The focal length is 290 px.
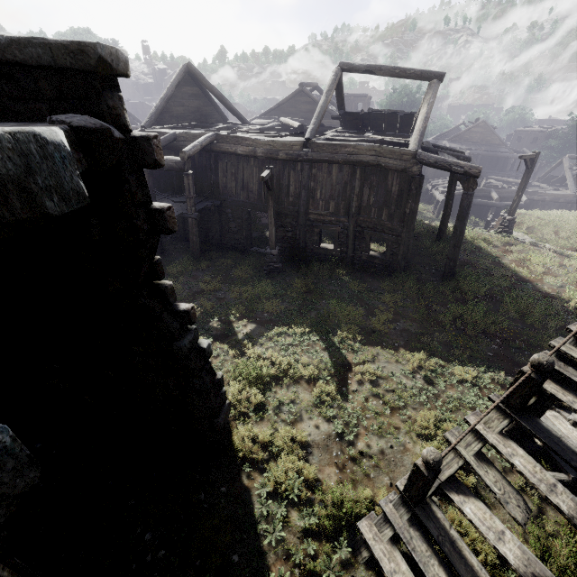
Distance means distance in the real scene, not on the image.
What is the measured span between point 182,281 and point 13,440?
12.8 m

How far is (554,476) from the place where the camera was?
559 centimetres

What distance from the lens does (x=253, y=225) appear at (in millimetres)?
19609

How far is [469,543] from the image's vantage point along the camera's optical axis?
519cm

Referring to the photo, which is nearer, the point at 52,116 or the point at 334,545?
the point at 52,116

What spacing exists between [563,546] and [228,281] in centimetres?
1209

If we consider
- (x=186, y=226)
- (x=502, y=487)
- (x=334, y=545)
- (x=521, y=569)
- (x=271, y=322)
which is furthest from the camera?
(x=186, y=226)

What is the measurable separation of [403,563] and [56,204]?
21.7 ft

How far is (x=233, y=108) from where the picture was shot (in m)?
18.8

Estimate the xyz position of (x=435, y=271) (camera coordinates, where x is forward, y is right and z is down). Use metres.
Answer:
(14.06, 7.14, -0.81)

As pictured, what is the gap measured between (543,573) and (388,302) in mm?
8535

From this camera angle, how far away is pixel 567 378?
15.3 ft

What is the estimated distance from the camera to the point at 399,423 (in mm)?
7375

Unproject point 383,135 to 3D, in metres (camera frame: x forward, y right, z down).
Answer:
(16.95, 5.59, -8.98)

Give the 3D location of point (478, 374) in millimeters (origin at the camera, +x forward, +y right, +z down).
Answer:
(8695, 5720, 2595)

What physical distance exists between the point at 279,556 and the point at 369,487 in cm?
211

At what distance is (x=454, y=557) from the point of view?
4.29 metres

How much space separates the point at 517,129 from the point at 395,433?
61348mm

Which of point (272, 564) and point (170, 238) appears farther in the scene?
point (170, 238)

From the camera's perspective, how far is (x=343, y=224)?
44.5 feet

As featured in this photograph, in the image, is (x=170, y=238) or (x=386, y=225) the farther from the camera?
(x=170, y=238)

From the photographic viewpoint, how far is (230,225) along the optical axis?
15.7 m

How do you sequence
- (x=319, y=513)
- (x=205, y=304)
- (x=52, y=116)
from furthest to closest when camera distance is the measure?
1. (x=205, y=304)
2. (x=319, y=513)
3. (x=52, y=116)
